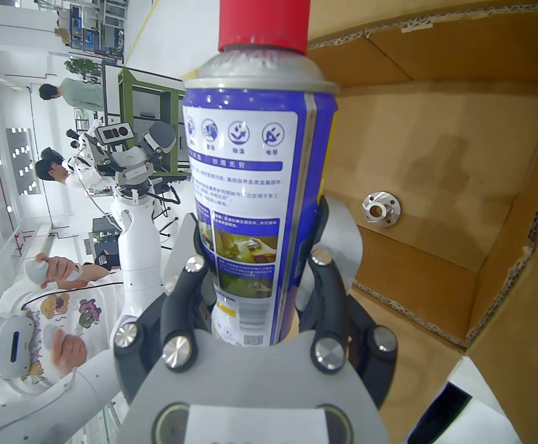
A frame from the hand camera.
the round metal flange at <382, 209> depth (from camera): 310 mm
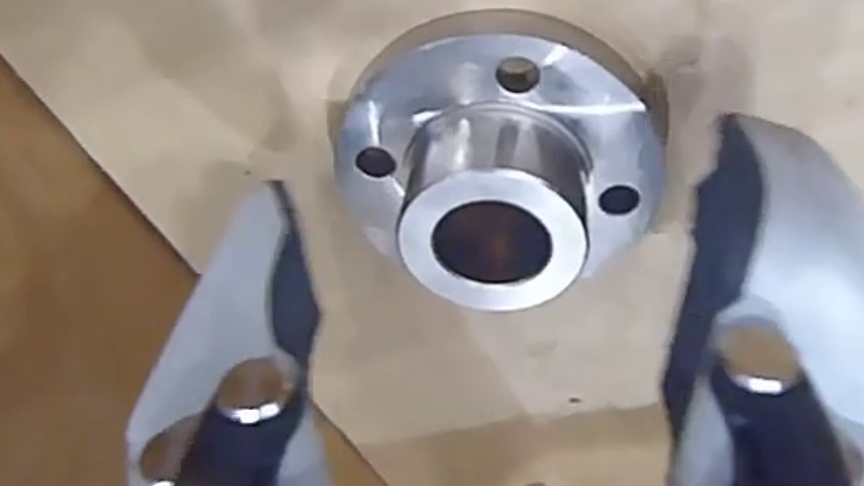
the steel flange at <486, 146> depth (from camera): 120 mm
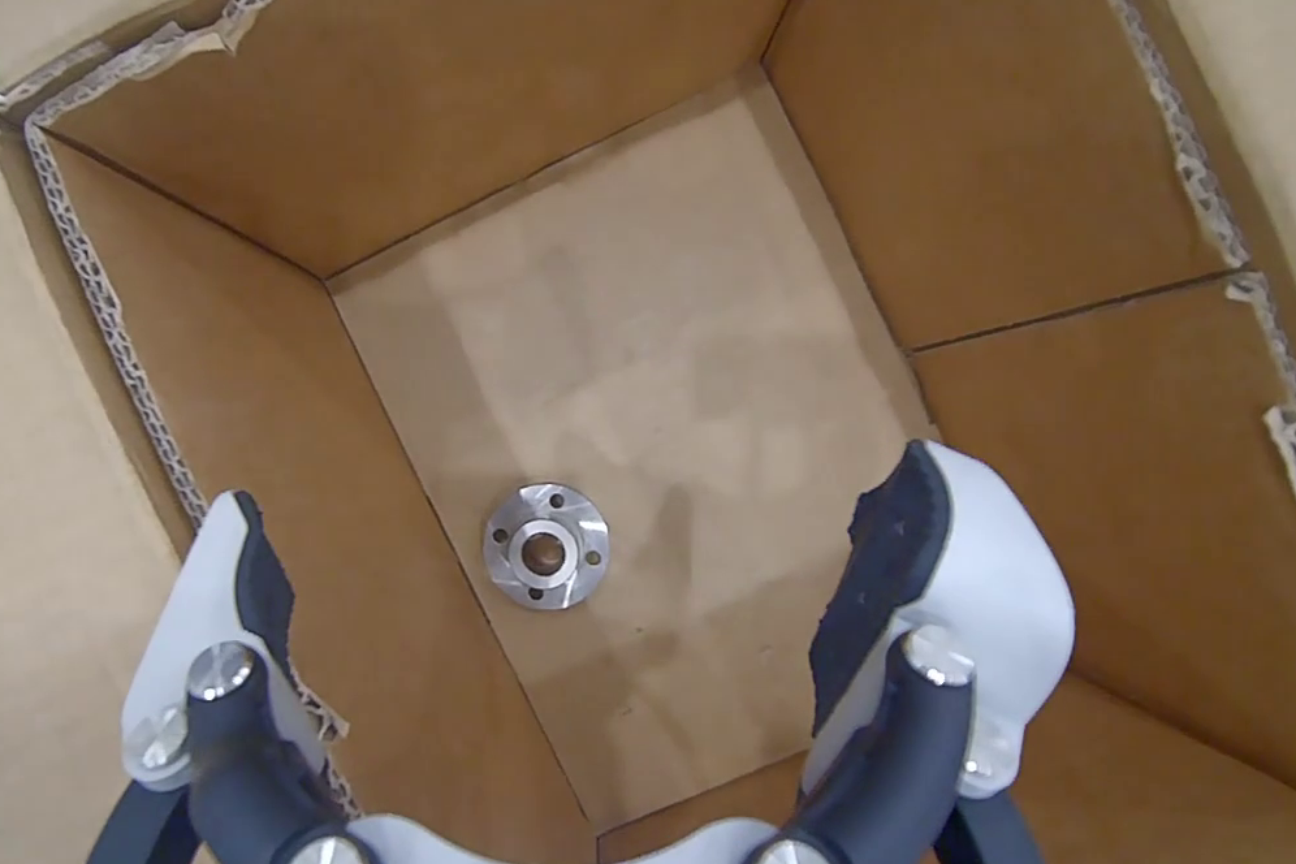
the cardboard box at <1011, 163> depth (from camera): 161 mm
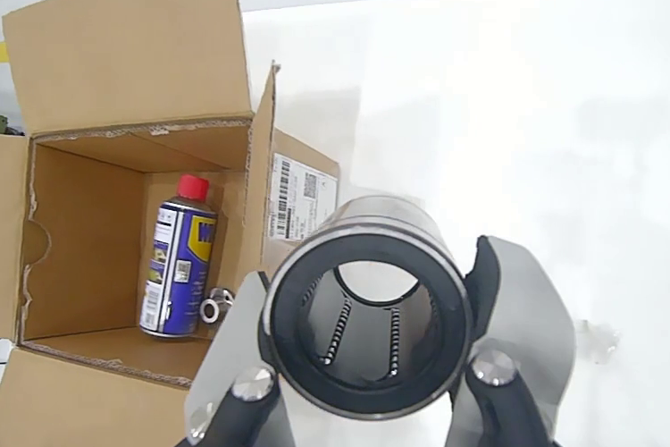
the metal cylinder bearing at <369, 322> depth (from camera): 147 mm
